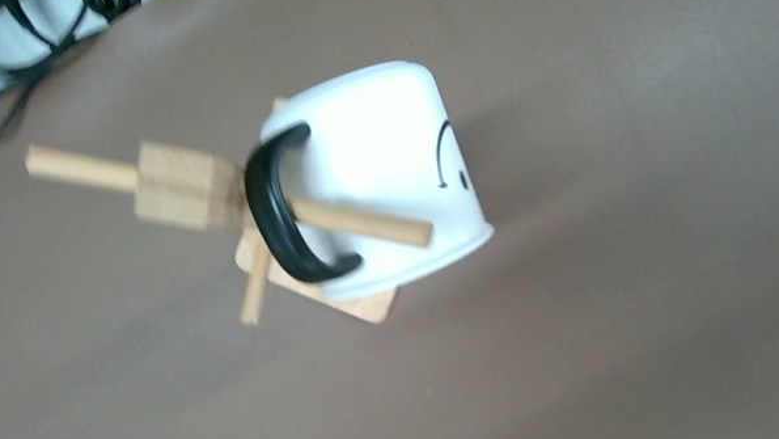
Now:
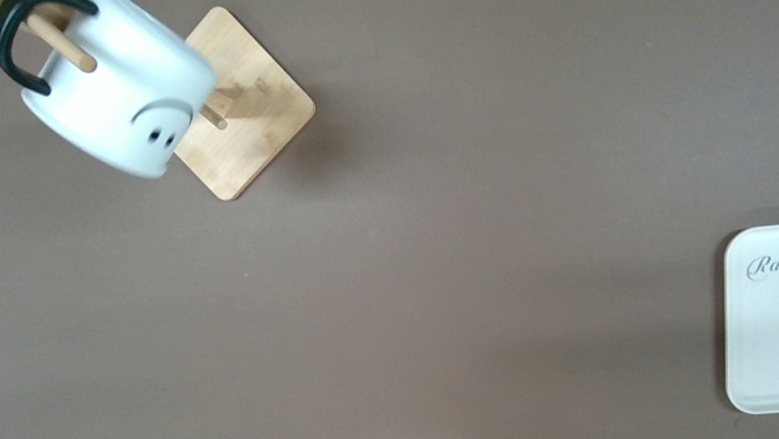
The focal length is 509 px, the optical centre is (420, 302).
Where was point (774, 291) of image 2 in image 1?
out of view
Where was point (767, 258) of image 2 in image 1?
out of view
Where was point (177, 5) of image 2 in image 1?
[242, 134]
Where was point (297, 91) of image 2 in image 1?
hidden
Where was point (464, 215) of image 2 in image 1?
[647, 224]
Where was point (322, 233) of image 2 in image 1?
[499, 310]
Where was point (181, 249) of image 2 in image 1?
[347, 395]
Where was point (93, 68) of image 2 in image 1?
[426, 240]
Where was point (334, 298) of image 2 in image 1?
[539, 374]
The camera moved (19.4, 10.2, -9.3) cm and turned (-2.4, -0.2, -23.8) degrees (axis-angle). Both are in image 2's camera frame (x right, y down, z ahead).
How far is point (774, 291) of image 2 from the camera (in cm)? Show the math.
Match in image 1: out of view, so can't triangulate
Estimated depth ≈ 58.2 cm
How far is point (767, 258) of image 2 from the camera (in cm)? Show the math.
Match in image 1: out of view, so can't triangulate
Estimated depth ≈ 57.7 cm
